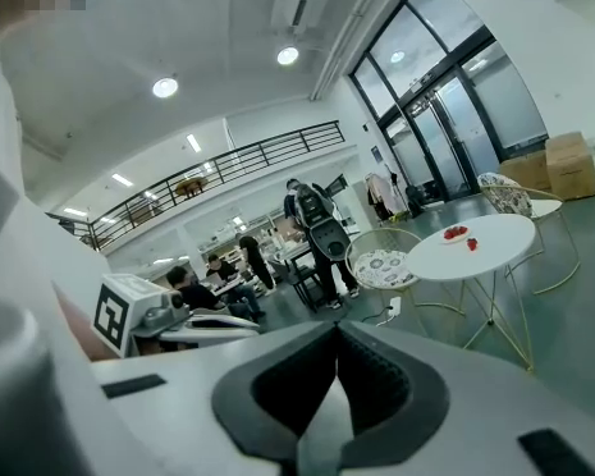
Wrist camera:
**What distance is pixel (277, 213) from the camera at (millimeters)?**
5131 millimeters

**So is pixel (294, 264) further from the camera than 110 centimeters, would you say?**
yes

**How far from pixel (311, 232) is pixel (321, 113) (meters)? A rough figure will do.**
5.11 meters

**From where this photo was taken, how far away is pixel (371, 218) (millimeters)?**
5489 millimeters

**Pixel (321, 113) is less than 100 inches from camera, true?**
no

